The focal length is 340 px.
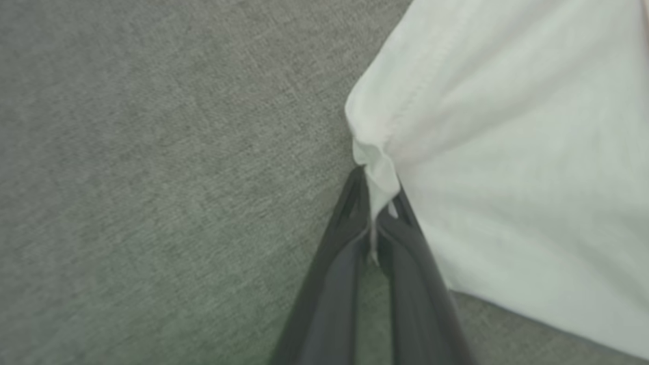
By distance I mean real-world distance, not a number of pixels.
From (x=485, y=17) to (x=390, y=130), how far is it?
4.4 cm

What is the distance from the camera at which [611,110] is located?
8.6 cm

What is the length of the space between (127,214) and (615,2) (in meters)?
0.155

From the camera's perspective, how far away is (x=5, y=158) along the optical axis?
0.102m

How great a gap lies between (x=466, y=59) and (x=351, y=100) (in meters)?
0.035

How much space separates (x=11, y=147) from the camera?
102mm

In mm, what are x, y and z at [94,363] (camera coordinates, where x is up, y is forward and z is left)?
(-48, 96, 61)

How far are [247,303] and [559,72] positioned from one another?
10.8 centimetres

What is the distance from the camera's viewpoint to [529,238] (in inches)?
3.46

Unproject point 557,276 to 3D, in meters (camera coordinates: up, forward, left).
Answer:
(-0.026, 0.088, -0.065)

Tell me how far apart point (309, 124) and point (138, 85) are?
0.051 m

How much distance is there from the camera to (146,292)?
0.095 metres

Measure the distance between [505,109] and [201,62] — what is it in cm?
8.8

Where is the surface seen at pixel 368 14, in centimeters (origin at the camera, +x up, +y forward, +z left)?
(5.0, 9.3, -1.3)

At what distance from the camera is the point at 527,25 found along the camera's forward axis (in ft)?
0.286

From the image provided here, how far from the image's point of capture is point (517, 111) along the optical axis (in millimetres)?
87

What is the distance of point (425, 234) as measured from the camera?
3.50 inches

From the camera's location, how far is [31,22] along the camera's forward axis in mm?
105
